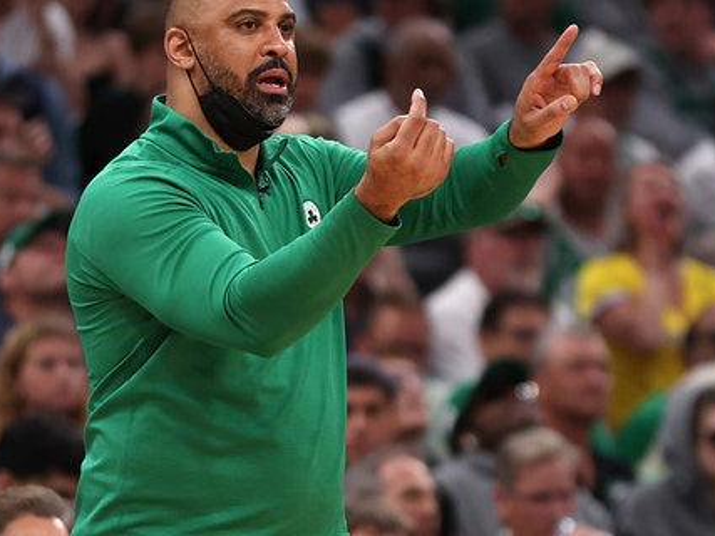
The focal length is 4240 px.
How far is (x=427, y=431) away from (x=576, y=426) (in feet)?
1.93

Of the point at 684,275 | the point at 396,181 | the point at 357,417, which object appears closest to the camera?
the point at 396,181

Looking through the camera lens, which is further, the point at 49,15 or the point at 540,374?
the point at 49,15

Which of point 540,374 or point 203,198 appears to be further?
point 540,374

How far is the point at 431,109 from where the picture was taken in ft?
67.9

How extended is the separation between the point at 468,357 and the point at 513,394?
9.70ft

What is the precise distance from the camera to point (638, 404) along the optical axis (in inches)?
723

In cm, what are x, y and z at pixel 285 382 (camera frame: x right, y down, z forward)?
(-13, 20, 739)

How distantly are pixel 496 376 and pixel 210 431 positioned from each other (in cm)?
843

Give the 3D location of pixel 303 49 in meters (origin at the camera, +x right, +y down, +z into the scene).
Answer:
(-0.26, -1.06, 20.48)

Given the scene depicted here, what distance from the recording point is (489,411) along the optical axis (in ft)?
51.7

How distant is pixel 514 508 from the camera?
47.4ft

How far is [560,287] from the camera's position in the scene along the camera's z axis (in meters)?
19.6

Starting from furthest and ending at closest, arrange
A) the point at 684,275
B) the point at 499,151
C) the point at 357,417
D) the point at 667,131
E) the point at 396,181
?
1. the point at 667,131
2. the point at 684,275
3. the point at 357,417
4. the point at 499,151
5. the point at 396,181

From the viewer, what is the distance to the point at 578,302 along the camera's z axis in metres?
19.0

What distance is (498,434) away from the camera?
51.0 ft

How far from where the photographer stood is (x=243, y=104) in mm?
7585

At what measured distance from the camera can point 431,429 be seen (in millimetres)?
16720

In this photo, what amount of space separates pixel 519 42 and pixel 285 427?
616 inches

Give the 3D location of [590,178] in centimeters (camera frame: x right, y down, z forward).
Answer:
(109, -42, 1987)

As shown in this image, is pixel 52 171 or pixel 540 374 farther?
pixel 52 171

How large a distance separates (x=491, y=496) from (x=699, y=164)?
6968 millimetres

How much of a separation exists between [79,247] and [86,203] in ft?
0.35
